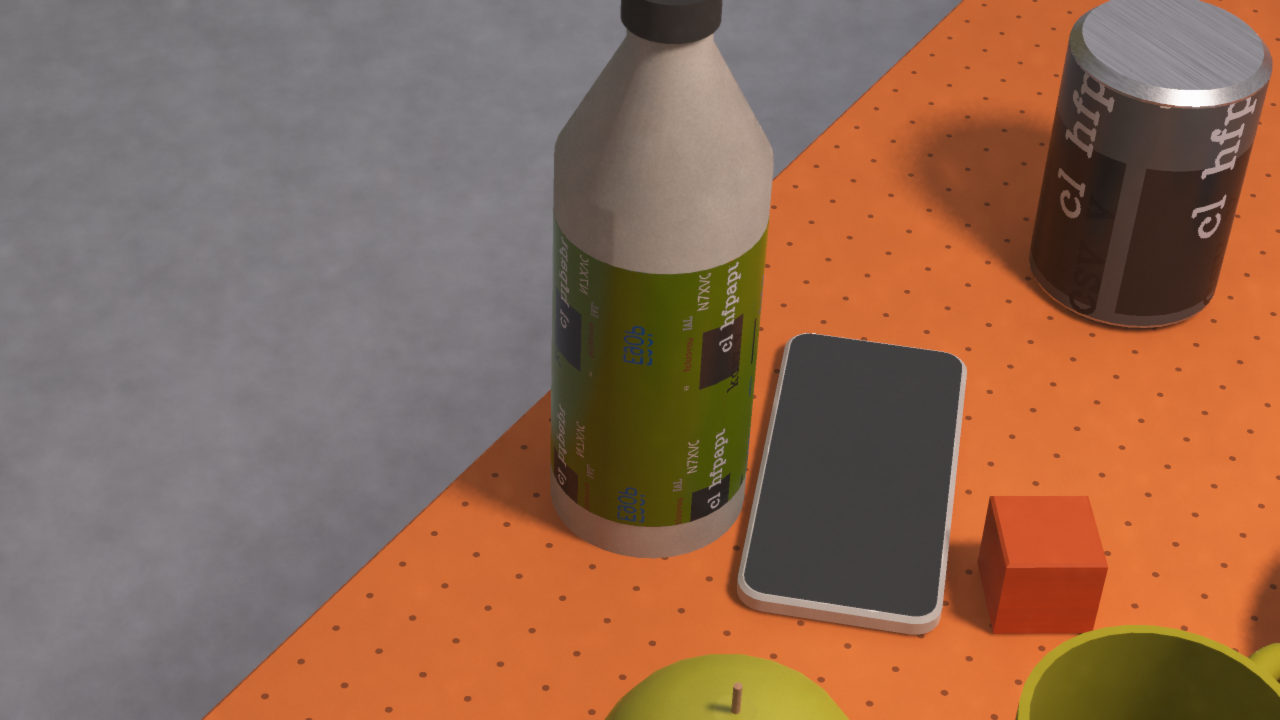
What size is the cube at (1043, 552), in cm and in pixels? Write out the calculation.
Actual size ≈ 4.5 cm
Edge pixels: (1043, 496), (1043, 632)
Size in pixels = 632 − 496 = 136 px
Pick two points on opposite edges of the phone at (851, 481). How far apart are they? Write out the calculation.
Actual size ≈ 6.8 cm
Edge pixels: (760, 469), (953, 496)
Size in pixels = √((953 − 760)² + (496 − 469)²) = 195 px
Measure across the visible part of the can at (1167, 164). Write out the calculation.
Actual size ≈ 7.2 cm
Edge pixels: (1049, 143), (1243, 179)
Size in pixels = √((1243 − 1049)² + (179 − 143)²) = 197 px
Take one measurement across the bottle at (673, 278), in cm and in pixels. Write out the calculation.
Actual size ≈ 6.7 cm
Edge pixels: (552, 276), (763, 280)
Size in pixels = √((763 − 552)² + (280 − 276)²) = 211 px
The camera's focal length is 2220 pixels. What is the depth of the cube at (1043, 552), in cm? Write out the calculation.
Distance from the camera = focal length × actual size ÷ size in pixels = 2220 × 4.5 ÷ 136 = 73.5 cm
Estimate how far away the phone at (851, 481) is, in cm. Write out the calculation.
Distance from the camera = focal length × actual size ÷ size in pixels = 2220 × 6.8 ÷ 195 = 77.4 cm
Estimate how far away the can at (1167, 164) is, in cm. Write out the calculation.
Distance from the camera = focal length × actual size ÷ size in pixels = 2220 × 7.2 ÷ 197 = 81.1 cm
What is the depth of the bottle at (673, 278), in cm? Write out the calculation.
Distance from the camera = focal length × actual size ÷ size in pixels = 2220 × 6.7 ÷ 211 = 70.5 cm
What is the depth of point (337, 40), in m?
2.492
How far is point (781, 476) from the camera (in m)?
0.777
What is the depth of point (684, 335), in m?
0.693
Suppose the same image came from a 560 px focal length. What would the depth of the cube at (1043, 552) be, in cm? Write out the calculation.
Distance from the camera = focal length × actual size ÷ size in pixels = 560 × 4.5 ÷ 136 = 18.5 cm
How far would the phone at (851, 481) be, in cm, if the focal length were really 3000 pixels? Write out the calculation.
Distance from the camera = focal length × actual size ÷ size in pixels = 3000 × 6.8 ÷ 195 = 104.6 cm
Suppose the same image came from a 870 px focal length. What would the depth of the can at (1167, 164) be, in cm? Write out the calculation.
Distance from the camera = focal length × actual size ÷ size in pixels = 870 × 7.2 ÷ 197 = 31.8 cm
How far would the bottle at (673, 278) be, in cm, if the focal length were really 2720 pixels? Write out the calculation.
Distance from the camera = focal length × actual size ÷ size in pixels = 2720 × 6.7 ÷ 211 = 86.4 cm
